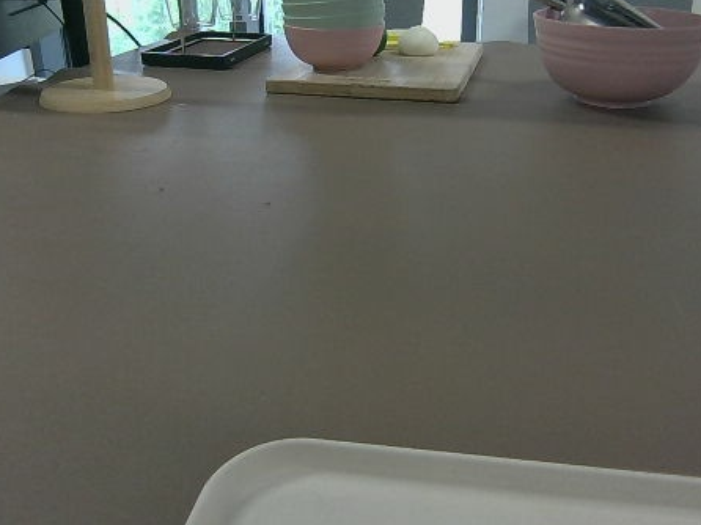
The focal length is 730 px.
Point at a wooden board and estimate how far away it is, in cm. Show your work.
Pixel: (392, 76)
Edge pixels: (277, 72), (472, 72)
Apparent size = 472 − 277 = 195 px
True size ≈ 24.8 cm
Distance from the camera = focal length × true size / apparent size = 730 × 24.8 / 195 = 92.8 cm
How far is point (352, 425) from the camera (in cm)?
31.6
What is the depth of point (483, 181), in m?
0.600
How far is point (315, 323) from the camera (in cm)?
39.3
